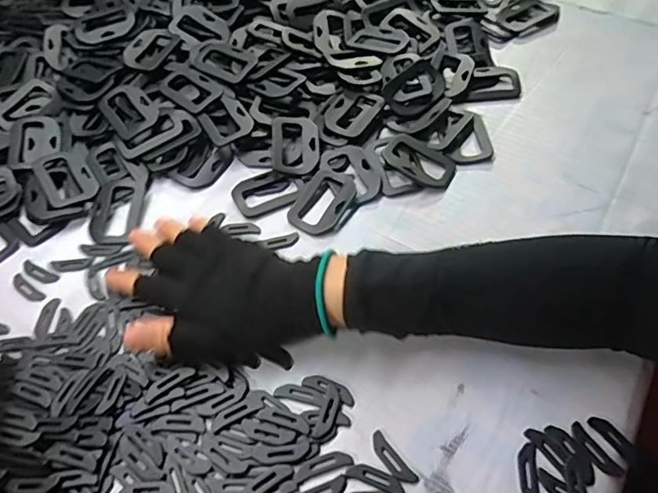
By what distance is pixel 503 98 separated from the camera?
0.502 meters

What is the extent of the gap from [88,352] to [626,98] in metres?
0.518

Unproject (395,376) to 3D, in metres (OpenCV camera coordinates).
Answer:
(0.044, 0.086, 0.342)

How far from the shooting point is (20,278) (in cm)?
39.9

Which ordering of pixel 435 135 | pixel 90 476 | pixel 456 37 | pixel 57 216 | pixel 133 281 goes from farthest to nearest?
pixel 456 37 > pixel 435 135 > pixel 57 216 > pixel 133 281 > pixel 90 476

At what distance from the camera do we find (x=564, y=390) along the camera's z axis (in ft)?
1.086

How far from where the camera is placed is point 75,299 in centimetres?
38.6

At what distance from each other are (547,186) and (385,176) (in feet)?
0.442

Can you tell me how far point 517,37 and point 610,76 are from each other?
108 millimetres

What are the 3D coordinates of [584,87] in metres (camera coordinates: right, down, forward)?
(0.247, -0.153, 0.506)

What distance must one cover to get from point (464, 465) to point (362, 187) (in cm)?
22.9

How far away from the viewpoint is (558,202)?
1.393 feet

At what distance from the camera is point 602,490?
29.9 cm

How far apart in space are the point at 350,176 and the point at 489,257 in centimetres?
15.9

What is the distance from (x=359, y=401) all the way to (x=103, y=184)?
0.960ft

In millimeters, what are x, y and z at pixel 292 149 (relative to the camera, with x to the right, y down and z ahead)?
(-33, -88, 464)

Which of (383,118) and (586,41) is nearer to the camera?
(383,118)

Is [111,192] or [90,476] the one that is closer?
[90,476]

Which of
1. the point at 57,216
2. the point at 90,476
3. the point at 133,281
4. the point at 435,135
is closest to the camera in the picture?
the point at 90,476

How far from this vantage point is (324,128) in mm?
470

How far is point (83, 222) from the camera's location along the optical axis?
43.1 centimetres

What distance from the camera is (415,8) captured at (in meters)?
0.572

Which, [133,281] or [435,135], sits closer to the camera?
[133,281]
